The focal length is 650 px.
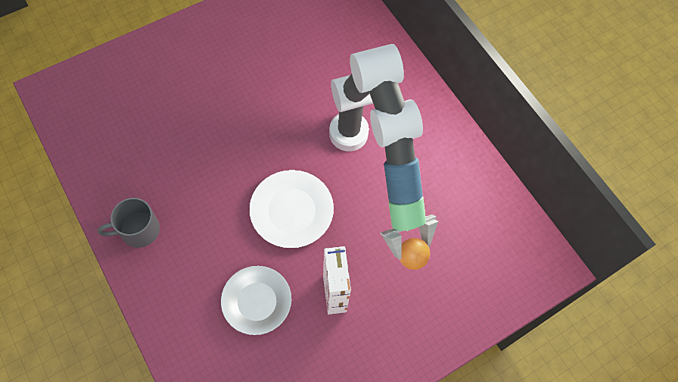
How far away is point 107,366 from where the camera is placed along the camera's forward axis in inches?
82.14

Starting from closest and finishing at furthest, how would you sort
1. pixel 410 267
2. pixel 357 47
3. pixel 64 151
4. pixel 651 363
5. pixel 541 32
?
1. pixel 410 267
2. pixel 64 151
3. pixel 357 47
4. pixel 651 363
5. pixel 541 32

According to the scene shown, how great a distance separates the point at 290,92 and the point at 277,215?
0.320 meters

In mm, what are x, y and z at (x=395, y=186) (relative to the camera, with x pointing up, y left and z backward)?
(8, -102, -1183)

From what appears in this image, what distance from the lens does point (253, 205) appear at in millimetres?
1438

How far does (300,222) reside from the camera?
56.64 inches

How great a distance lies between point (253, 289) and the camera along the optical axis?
137.5 cm

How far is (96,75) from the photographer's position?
5.174 ft

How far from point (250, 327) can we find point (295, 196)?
30.7 cm

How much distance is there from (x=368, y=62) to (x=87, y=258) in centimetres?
151.1

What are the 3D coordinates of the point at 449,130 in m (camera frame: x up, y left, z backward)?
(0.142, -0.261, -1.550)

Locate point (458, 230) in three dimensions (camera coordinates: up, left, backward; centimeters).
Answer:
(-8.6, -26.4, -144.9)

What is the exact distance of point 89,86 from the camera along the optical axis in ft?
5.129

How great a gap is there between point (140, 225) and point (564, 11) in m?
2.063

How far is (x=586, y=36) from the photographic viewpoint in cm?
268.1

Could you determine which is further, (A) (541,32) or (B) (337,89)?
(A) (541,32)

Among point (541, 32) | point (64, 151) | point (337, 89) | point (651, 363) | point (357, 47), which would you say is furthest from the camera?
point (541, 32)

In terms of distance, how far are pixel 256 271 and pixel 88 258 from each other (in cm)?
108.9

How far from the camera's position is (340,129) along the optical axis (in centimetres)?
148.4

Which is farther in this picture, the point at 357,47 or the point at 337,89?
the point at 357,47

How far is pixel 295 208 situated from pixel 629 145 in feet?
5.229

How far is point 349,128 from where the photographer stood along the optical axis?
4.770 ft
